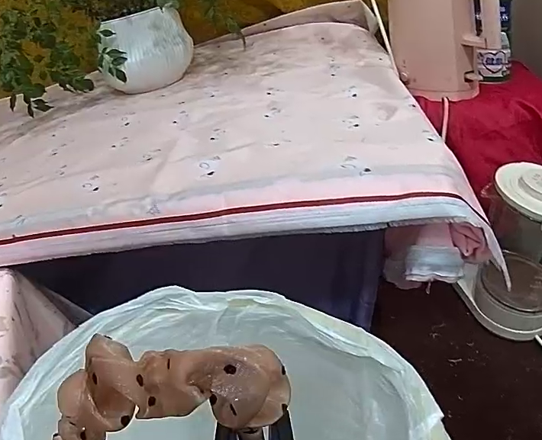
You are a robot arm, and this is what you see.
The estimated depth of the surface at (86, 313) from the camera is 0.606 metres.
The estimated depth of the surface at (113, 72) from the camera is 0.713 metres.
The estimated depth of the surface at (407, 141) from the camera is 0.428 metres.
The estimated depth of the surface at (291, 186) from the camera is 0.384 metres.
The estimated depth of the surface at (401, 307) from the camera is 0.667 metres.
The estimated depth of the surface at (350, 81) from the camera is 0.628 metres.
